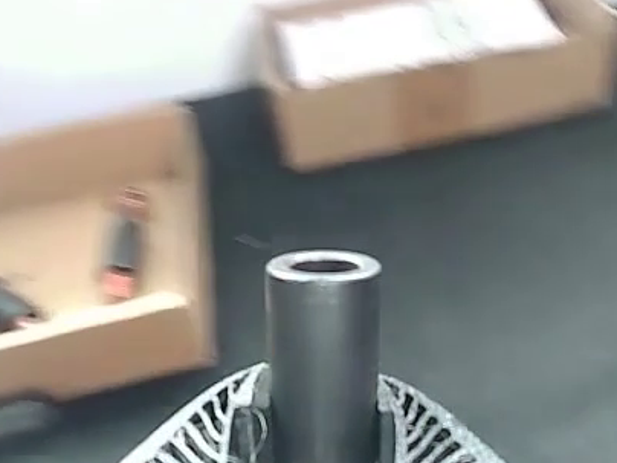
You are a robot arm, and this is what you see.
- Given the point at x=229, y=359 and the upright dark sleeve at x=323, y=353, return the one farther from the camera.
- The point at x=229, y=359.
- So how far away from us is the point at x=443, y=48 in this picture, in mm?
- ~415 millimetres.
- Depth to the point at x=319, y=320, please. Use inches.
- ~4.5 inches.
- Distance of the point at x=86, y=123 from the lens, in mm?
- ~393 millimetres.
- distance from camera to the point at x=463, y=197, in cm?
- ~35.2 centimetres.
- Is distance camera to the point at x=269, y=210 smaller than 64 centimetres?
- Yes.
